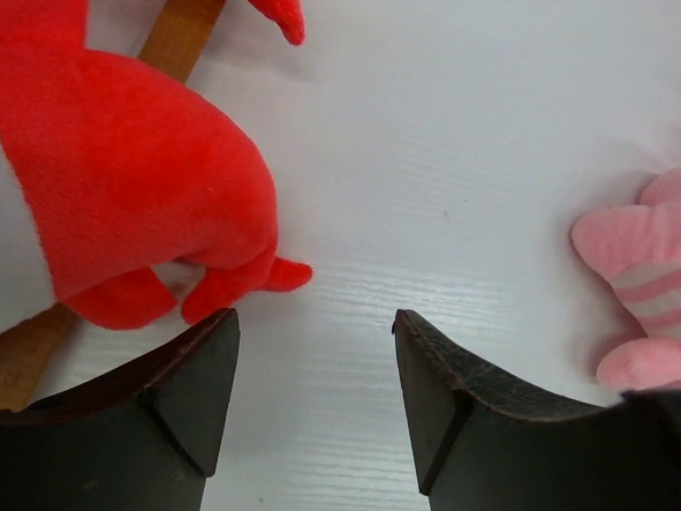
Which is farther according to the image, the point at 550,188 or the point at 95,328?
the point at 550,188

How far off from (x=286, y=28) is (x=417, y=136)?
0.298 ft

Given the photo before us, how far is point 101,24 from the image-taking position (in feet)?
0.654

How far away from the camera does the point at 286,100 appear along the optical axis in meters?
0.222

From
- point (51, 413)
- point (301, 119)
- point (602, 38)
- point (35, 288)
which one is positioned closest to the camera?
point (51, 413)

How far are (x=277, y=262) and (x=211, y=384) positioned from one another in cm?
9.8

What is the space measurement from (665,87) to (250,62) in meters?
0.256

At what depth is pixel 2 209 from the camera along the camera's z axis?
10.6 centimetres

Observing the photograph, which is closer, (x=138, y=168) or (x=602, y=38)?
(x=138, y=168)

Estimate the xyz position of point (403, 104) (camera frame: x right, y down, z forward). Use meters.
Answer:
(0.033, -0.079, 0.239)

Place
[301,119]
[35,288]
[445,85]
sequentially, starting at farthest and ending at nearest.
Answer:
[445,85] → [301,119] → [35,288]

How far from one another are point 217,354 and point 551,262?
0.206m

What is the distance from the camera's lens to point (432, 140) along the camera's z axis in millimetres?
242

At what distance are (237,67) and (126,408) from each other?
187 millimetres

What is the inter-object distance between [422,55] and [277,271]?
140 millimetres

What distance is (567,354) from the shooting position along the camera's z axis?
0.256 meters

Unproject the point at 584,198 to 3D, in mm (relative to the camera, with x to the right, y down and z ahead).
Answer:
(143, -33, 265)

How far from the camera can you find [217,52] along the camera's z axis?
215 mm

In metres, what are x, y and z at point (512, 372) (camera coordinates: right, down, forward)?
(0.094, 0.064, 0.246)

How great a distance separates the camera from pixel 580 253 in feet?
0.824

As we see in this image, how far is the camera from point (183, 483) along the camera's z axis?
94mm

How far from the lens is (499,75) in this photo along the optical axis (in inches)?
10.03

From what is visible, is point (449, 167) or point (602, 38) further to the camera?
point (602, 38)
